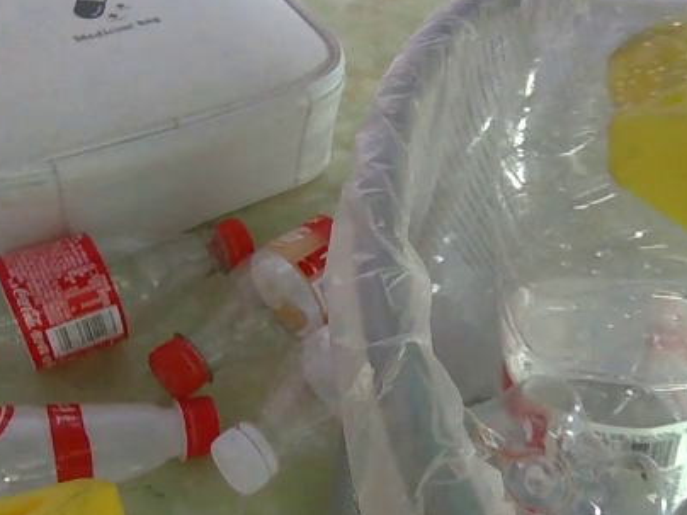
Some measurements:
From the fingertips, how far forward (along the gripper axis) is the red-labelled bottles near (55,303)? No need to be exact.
Roughly 20 cm

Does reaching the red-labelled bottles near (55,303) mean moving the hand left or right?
Left

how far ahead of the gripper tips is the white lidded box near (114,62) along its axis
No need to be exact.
Roughly 32 cm

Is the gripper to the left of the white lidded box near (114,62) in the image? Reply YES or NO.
NO

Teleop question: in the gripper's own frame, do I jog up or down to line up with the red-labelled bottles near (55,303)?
Down

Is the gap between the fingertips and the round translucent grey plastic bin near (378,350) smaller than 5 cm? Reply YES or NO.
YES

